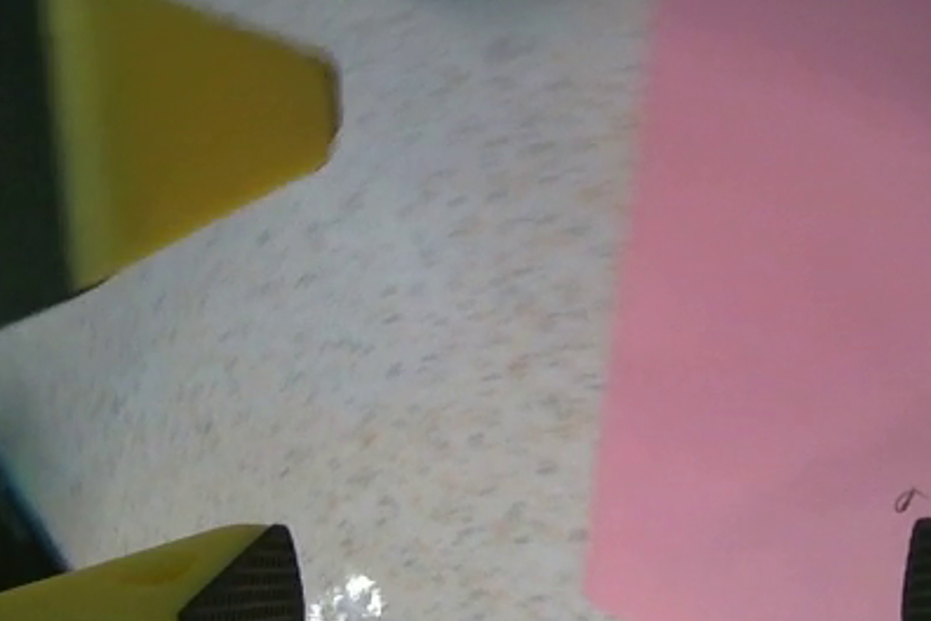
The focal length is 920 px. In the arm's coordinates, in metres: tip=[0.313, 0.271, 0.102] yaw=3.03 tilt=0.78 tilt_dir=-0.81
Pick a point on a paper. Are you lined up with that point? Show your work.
Paper: pixel (906, 172)
Going straight down, the gripper lands at: (915, 418)
Offset right in the image ≈ -0.001 m
Offset up in the image ≈ 0.045 m
Image right, in the arm's axes = (cos(yaw), sin(yaw)) = (cos(3.03), sin(3.03)) = (-0.994, 0.111)
Image up, in the arm's axes = (-sin(yaw), cos(yaw)) = (-0.111, -0.994)
Move = offset right × image right + offset up × image up = -0.001 × (-0.994, 0.111) + 0.045 × (-0.111, -0.994) = (-0.004, -0.045) m
Target = tip + move = (0.313, 0.271) + (-0.004, -0.045) = (0.309, 0.226) m
Distance to move = √((-0.004)² + (-0.045)²) = 0.045 m
Lined up (within 0.02 m)? 0.045 ≥ 0.02, so no
